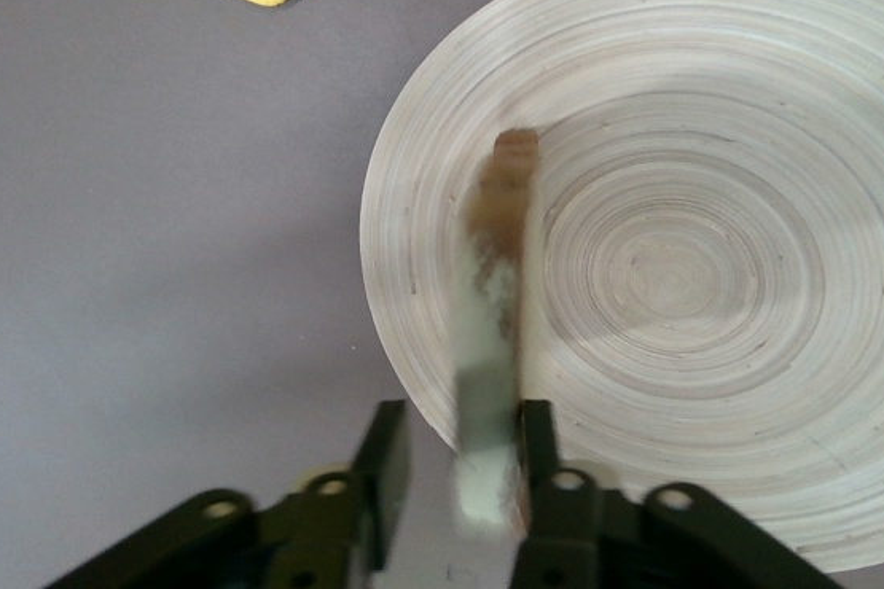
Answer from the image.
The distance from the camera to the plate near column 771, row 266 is 10.5 inches.
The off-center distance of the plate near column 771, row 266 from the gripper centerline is 5.0 inches to the right.
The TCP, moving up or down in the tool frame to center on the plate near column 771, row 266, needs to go 0.9 inches up.
